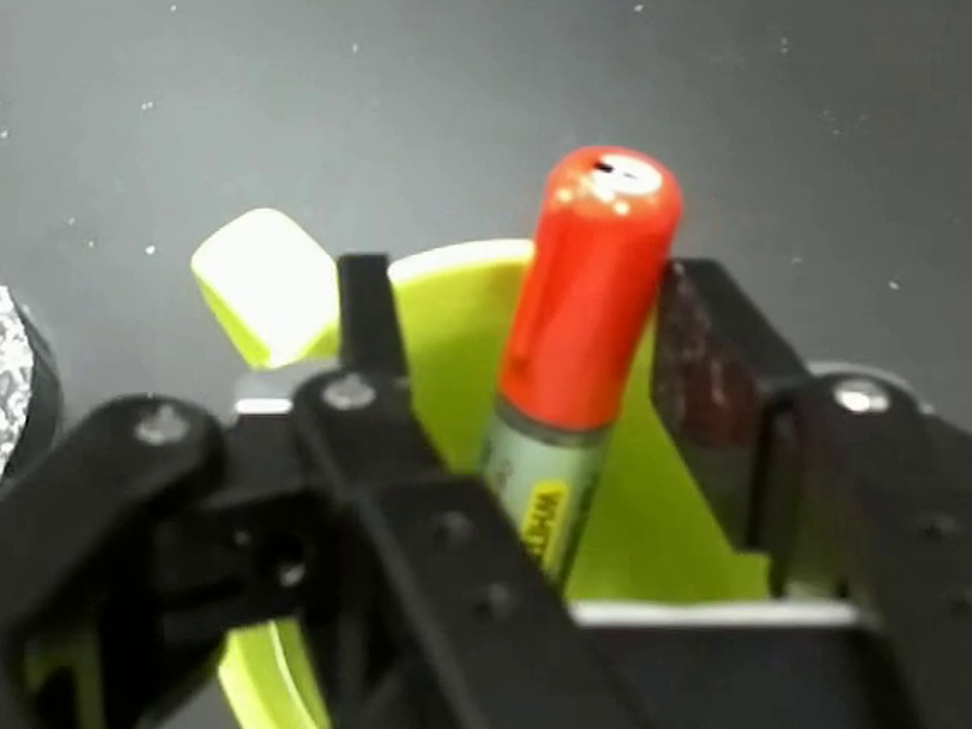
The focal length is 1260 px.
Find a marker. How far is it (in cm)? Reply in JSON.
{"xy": [610, 214], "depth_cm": 16.1}
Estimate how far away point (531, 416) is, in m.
0.166
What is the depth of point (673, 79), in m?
0.300
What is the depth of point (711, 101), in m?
0.296
